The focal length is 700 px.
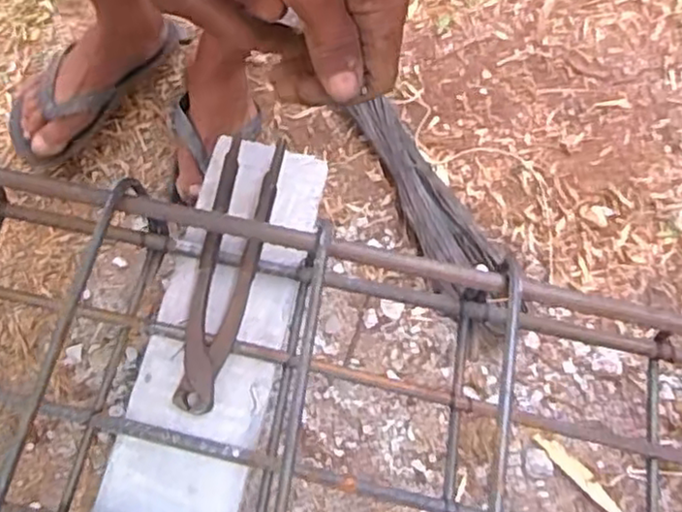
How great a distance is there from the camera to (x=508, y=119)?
84.5 cm

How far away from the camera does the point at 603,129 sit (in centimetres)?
84.9

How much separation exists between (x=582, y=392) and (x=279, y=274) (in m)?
0.379

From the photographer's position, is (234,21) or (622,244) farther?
(622,244)

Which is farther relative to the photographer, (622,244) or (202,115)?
(622,244)

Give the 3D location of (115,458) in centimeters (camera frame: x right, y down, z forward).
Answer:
(-16.2, 14.3, 48.5)

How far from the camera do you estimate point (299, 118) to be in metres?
0.819

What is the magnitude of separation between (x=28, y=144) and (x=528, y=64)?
1.937ft

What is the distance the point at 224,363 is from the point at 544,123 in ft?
1.697

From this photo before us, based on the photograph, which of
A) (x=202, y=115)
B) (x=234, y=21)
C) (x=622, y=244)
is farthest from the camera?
(x=622, y=244)

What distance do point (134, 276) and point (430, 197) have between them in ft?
1.090

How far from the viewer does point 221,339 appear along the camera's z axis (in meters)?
0.513

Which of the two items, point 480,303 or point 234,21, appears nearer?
point 234,21

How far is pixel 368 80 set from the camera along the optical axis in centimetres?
33.4

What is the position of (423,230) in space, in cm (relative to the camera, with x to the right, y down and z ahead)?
(8.2, -2.9, 75.8)

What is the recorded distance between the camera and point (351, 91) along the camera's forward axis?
1.084 feet

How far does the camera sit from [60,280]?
71.9 centimetres

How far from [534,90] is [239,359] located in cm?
52.6

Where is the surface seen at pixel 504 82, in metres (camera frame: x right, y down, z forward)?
(0.188, -0.208, 0.856)

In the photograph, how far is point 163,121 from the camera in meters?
0.796

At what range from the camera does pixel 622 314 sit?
486 millimetres

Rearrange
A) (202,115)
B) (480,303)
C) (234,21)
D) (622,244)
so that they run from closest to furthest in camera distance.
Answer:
1. (234,21)
2. (480,303)
3. (202,115)
4. (622,244)

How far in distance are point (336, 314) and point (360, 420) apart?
0.355 ft
